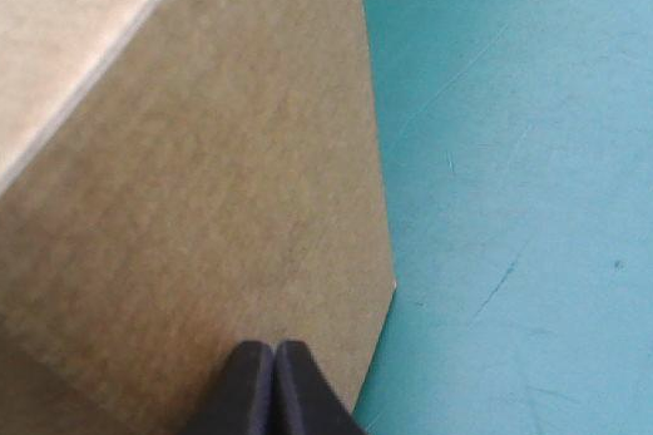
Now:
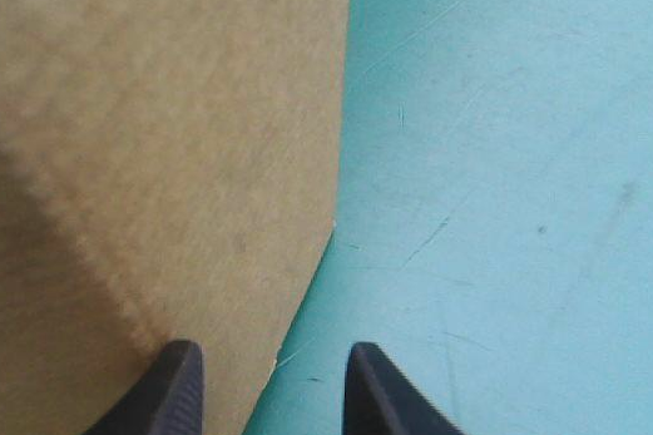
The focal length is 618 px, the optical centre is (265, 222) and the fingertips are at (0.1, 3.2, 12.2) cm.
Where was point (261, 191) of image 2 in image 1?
[298, 283]
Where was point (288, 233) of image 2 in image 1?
[339, 311]
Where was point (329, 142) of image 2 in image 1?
[372, 214]
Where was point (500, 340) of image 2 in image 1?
[589, 391]
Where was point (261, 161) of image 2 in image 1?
[293, 256]
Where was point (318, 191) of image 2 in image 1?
[368, 261]
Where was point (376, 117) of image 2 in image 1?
[423, 167]
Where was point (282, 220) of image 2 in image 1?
[329, 301]
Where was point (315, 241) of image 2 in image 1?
[373, 308]
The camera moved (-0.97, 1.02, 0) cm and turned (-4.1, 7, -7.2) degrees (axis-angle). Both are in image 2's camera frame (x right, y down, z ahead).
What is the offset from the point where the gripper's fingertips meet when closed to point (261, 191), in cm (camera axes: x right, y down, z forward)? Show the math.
Match in image 1: (298, 283)
Lens distortion: small
Corrected for the turn = (298, 283) rotated by (4.1, -7, 7.2) degrees = (217, 238)
Disparity in y = 238 - 191 = 47 px
Pixels from centre = 238 - 222 = 16 px
Depth = (focal length × move down - pixels from centre × move ahead) / disparity = (618 × 1.02 - 16 × 0) / 47 = (630.36 - 0) / 47 = 630.36 / 47 = 13.4 cm
Right of the camera = (x - centre x) × depth / focal length = (261 - 265) × 13.4 / 618 = -0.1 cm
Down from the camera = (y - centre y) × depth / focal length = (191 - 222) × 13.4 / 618 = -0.7 cm
From the fingertips = (right, down, depth) - fingertips = (-0.1, -0.7, 13.4) - (0.1, 3.2, 12.2) = (-0.2, -3.9, 1.2) cm
If I closed now, would that point be between the fingertips? no
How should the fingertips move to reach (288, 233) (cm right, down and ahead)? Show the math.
Match in image 1: (339, 311)
Lens distortion: small
Corrected for the turn = (339, 311) rotated by (4.1, -7, 7.2) degrees = (254, 270)
Disparity in y = 270 - 233 = 37 px
Pixels from centre = 270 - 222 = 48 px
Depth = (focal length × move down - pixels from centre × move ahead) / disparity = (618 × 1.02 - 48 × 0) / 37 = (630.36 - 0) / 37 = 630.36 / 37 = 17.0 cm
Right of the camera = (x - centre x) × depth / focal length = (288 - 265) × 17.0 / 618 = 0.6 cm
Down from the camera = (y - centre y) × depth / focal length = (233 - 222) × 17.0 / 618 = 0.3 cm
From the fingertips = (right, down, depth) - fingertips = (0.6, 0.3, 17.0) - (0.1, 3.2, 12.2) = (0.5, -2.9, 4.8) cm
If I closed now, would that point be between the fingertips? no
